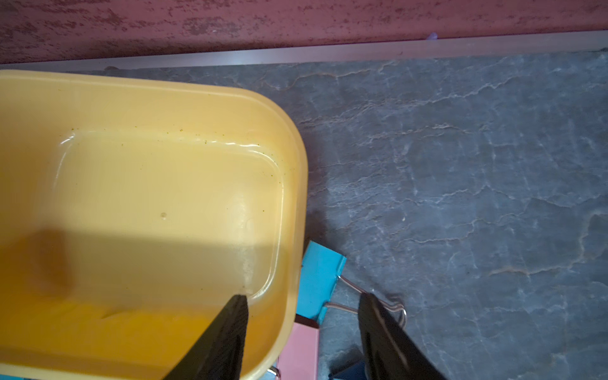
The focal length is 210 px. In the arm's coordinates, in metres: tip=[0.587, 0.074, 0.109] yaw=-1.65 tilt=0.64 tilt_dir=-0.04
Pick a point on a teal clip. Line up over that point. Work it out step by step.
Teal clip: at (321, 279)
Where the gripper would land: (303, 274)
Error right in the picture ~ 0.013 m
Error up in the picture ~ -0.004 m
Picture right, in the arm's axes = (cos(yaw), sin(yaw)) = (cos(-1.65), sin(-1.65)) = (-0.079, -0.997)
Picture up, in the arm's axes = (-sin(yaw), cos(yaw)) = (0.997, -0.079)
Move = error right * picture right + error up * picture up = 0.013 * (-0.079, -0.997) + (-0.004) * (0.997, -0.079) = (-0.005, -0.013) m
Goal = tip + move = (0.587, 0.074) + (-0.005, -0.013) = (0.582, 0.061) m
Length of the move = sqrt((-0.005)**2 + (-0.013)**2) = 0.014 m
Lined up already (within 0.02 m)? 0.014 < 0.02, so yes
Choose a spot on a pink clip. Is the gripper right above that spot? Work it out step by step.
Pink clip: at (301, 348)
Where the gripper would land: (303, 274)
Error right in the picture ~ -0.002 m
Error up in the picture ~ -0.049 m
Picture right, in the arm's axes = (cos(yaw), sin(yaw)) = (cos(-1.65), sin(-1.65)) = (-0.079, -0.997)
Picture up, in the arm's axes = (-sin(yaw), cos(yaw)) = (0.997, -0.079)
Move = error right * picture right + error up * picture up = -0.002 * (-0.079, -0.997) + (-0.049) * (0.997, -0.079) = (-0.049, 0.006) m
Goal = tip + move = (0.587, 0.074) + (-0.049, 0.006) = (0.538, 0.080) m
Length of the move = sqrt((-0.049)**2 + 0.006**2) = 0.049 m
Lined up (within 0.02 m)? 0.049 >= 0.02, so no
